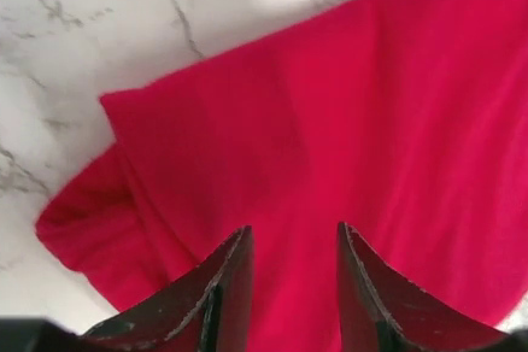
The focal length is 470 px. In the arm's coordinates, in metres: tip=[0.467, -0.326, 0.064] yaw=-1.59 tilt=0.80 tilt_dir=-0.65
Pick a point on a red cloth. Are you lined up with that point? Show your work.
Red cloth: pixel (399, 115)
Where the gripper would land if lowered straight down: (251, 210)
Gap right in the image ≈ 0.070 m
Gap up in the image ≈ 0.029 m
Image right, in the arm's axes = (cos(yaw), sin(yaw)) = (cos(-1.59), sin(-1.59)) = (-0.019, -1.000)
Image up, in the arm's axes = (-sin(yaw), cos(yaw)) = (1.000, -0.019)
Move = gap right * image right + gap up * image up = 0.070 * (-0.019, -1.000) + 0.029 * (1.000, -0.019) = (0.028, -0.071) m
New position = tip + move = (0.467, -0.326) + (0.028, -0.071) = (0.495, -0.397) m
Distance to move = sqrt(0.028^2 + (-0.071)^2) = 0.076 m
Lined up (within 0.02 m)? 0.076 >= 0.02, so no
